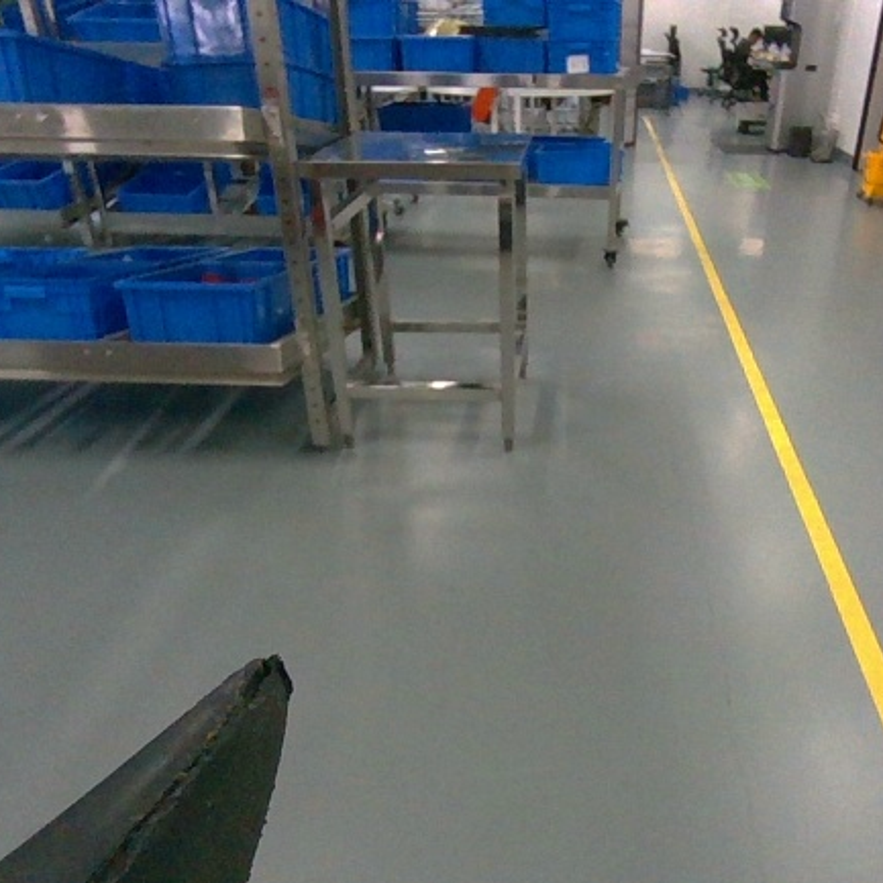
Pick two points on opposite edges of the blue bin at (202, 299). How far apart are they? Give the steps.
Real size ≈ 40.5 cm
Endpoints: (123, 299), (290, 299)
Apparent size = 290 − 123 = 167 px
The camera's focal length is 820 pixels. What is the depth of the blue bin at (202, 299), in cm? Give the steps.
Depth = focal length × real size ÷ apparent size = 820 × 40.5 ÷ 167 = 198.9 cm
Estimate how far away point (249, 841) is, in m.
0.091
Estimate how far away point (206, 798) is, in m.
0.080
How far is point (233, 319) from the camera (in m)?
2.052
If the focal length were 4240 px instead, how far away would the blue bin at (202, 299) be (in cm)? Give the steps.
Depth = focal length × real size ÷ apparent size = 4240 × 40.5 ÷ 167 = 1028.3 cm
